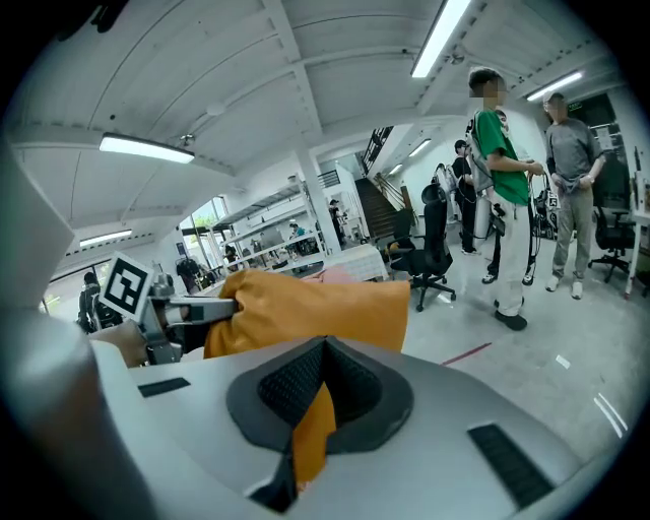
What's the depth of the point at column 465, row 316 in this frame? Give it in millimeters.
It's about 1029 millimeters away.

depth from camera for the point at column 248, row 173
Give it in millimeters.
2539 millimeters or so.

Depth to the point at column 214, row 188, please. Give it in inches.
The point at column 214, row 188 sits about 104.7 inches away.

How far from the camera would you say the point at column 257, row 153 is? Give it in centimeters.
Somewhere near 240.5 centimeters.

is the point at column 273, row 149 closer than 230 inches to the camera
Yes.

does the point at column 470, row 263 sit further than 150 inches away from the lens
No.

